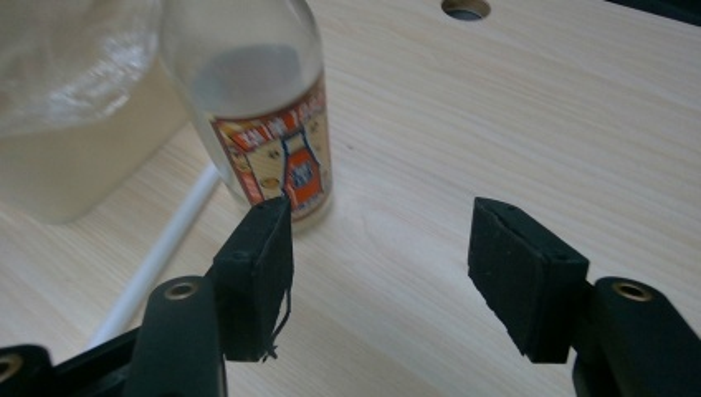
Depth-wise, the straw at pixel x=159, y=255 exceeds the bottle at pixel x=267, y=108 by 7.6 centimeters.
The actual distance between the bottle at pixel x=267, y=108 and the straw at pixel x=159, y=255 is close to 13.5 centimeters.
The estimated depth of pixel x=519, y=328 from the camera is 7.6 centimeters.
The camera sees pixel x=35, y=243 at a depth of 22.9 centimeters.
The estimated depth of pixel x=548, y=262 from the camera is 6.8 centimeters.
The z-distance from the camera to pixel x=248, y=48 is 13.3 centimeters.
